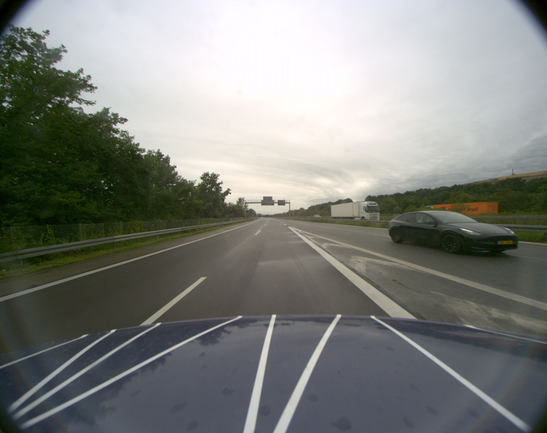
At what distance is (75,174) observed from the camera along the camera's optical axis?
1171 centimetres

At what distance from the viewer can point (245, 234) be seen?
61.9 feet

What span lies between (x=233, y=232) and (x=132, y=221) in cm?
945

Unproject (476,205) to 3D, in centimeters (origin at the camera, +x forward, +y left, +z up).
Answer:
(4207, -4426, 279)

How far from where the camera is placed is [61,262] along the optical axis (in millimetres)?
7958

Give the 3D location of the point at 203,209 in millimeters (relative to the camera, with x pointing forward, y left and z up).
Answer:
(38449, 14295, 1810)

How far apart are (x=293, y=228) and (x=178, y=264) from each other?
1600 cm

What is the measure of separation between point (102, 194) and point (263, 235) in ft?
45.1

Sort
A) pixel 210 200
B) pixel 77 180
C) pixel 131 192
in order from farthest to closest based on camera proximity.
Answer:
1. pixel 210 200
2. pixel 131 192
3. pixel 77 180

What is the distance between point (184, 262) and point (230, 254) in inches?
78.8

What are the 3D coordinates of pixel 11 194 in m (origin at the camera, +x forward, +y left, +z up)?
(8.66, 11.86, 1.08)

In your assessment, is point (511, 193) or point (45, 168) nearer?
point (45, 168)

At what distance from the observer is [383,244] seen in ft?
31.5

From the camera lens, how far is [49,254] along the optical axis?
7.50 meters

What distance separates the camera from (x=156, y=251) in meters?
10.4

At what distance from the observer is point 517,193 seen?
73.7m

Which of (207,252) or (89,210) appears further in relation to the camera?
(89,210)

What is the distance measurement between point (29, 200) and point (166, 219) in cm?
1232

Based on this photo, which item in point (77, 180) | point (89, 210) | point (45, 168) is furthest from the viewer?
point (89, 210)

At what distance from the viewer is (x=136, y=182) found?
1676 centimetres

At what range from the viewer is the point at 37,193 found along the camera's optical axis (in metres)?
9.61

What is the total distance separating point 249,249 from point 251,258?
2.24 meters

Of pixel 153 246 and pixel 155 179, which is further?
pixel 155 179
